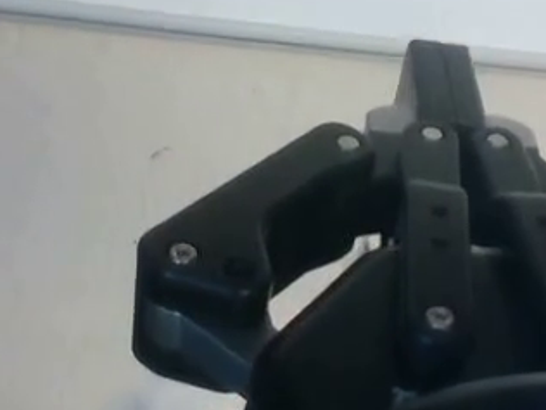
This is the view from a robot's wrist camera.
[request] How much distance lies between the point at (101, 54) and the point at (114, 120), point to point in millimeters?
[reply] About 47 mm.
[request] Estimate the real-world distance between the point at (61, 120) and the point at (251, 19). Answer in millimeters.
[reply] It comes to 134 mm.
[request] Need depth of the point at (310, 51) from the camera. Answer in millimeters.
[reply] 609 mm from the camera.
[request] I want to know how far the point at (61, 120) is from the camera. Answer in millimeters.
[reply] That's 639 mm.
[request] From this vantage point, how far off is the point at (282, 96) in millimeters?
[reply] About 631 mm from the camera.
[request] Judge whether the point at (101, 54) lies more than 400 mm away from the camera. (yes/no)
[reply] yes
[request] At what distance from the camera does the point at (114, 120) appear in millimeters?
[reply] 640 mm, roughly.
